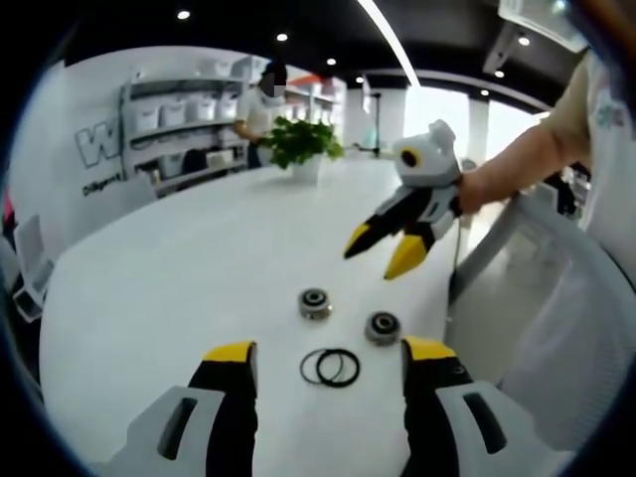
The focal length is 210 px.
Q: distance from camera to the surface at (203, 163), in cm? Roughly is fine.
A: Roughly 186 cm.
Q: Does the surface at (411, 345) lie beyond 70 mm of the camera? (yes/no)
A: Yes
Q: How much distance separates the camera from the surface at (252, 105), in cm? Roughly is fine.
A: Looks like 131 cm.
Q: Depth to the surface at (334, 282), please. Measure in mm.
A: Around 317 mm.
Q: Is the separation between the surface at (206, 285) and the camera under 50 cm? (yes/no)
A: Yes
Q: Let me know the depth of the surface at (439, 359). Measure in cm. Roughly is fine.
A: It's roughly 8 cm from the lens.
